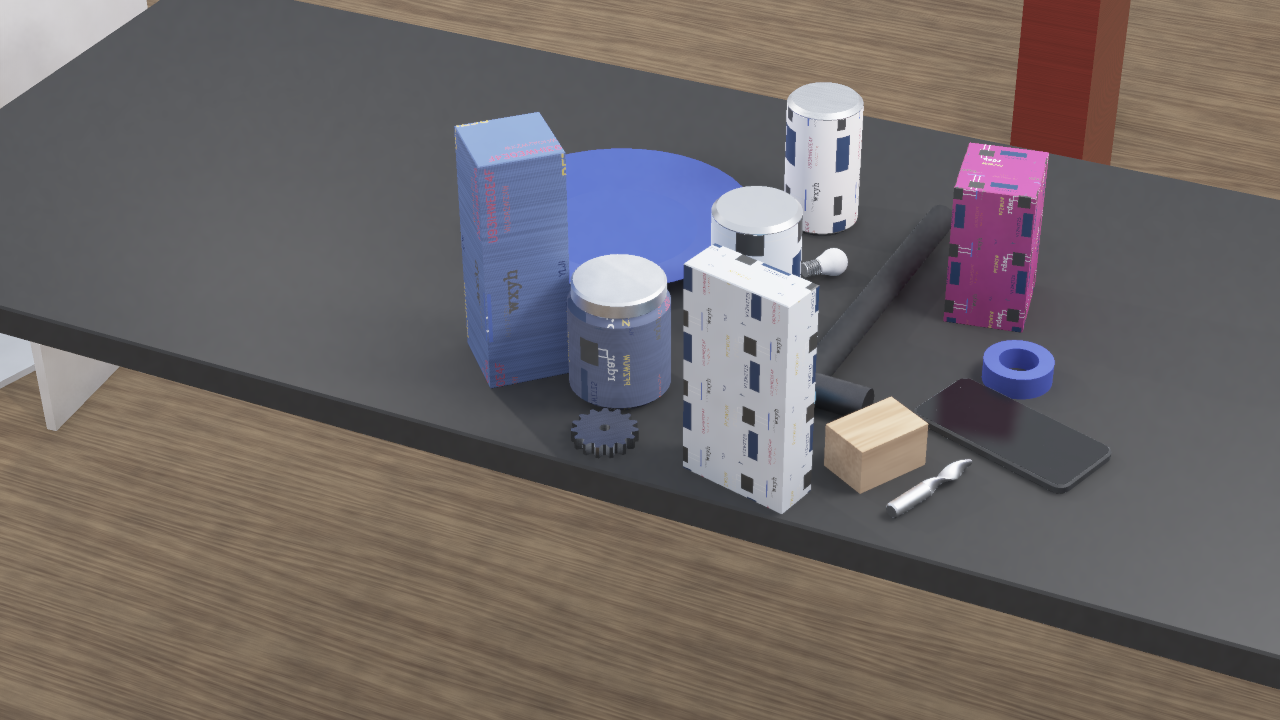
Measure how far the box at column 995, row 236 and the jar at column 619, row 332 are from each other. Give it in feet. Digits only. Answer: 1.1
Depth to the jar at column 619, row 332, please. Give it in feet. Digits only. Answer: 5.6
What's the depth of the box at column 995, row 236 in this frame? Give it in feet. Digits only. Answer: 5.9
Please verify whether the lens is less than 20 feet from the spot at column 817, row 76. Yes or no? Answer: yes
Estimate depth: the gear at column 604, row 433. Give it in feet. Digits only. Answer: 5.7
